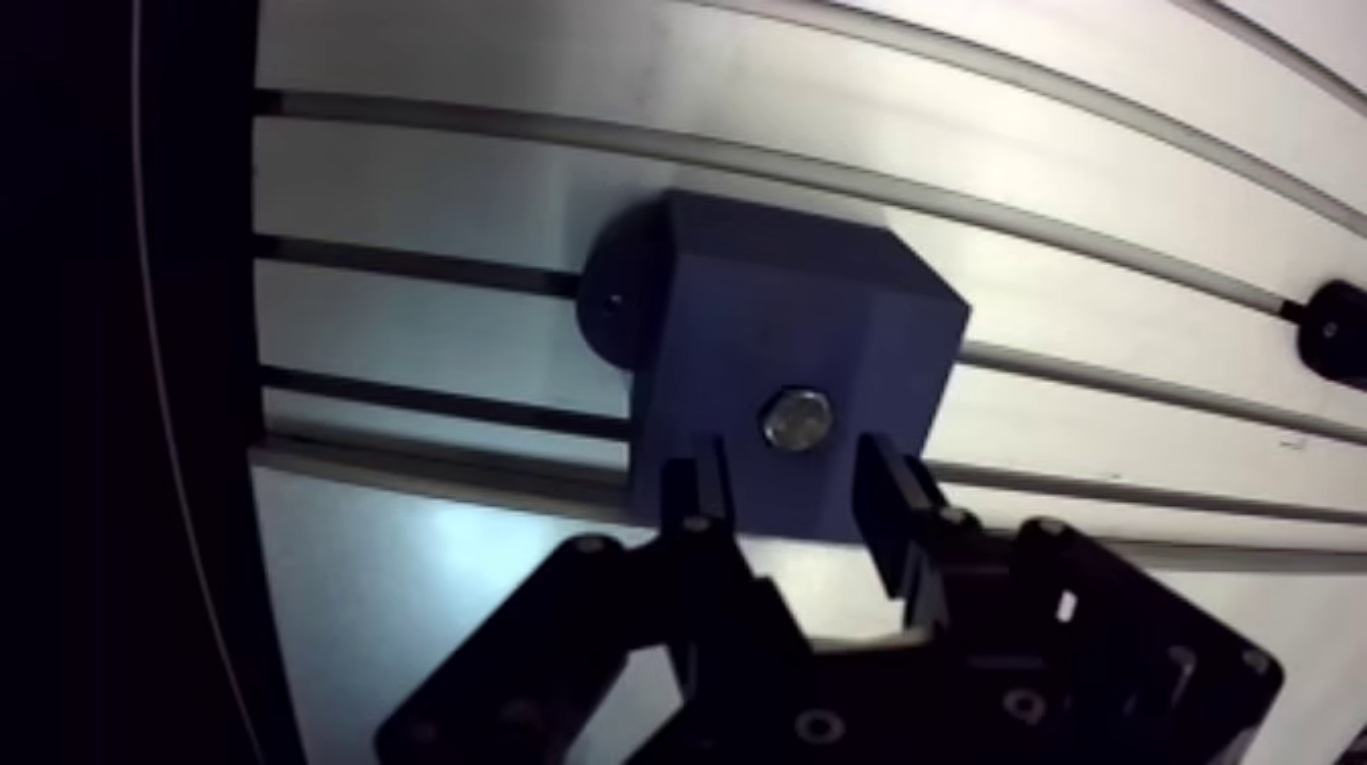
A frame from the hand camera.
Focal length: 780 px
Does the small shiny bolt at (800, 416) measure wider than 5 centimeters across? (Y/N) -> N
